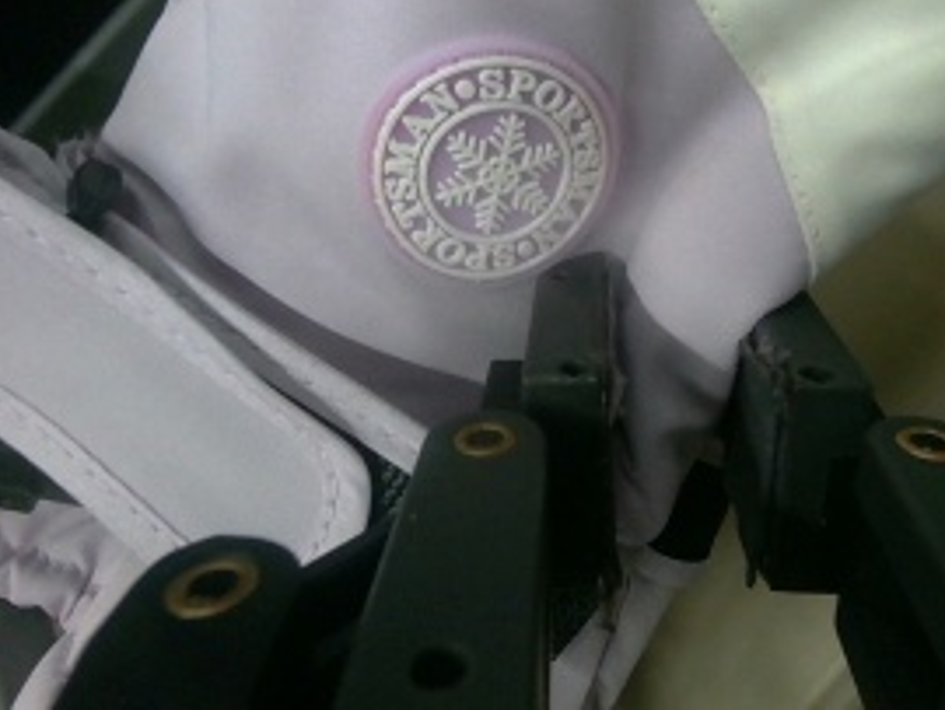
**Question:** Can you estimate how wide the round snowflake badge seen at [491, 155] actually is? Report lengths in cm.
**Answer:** 2.6 cm

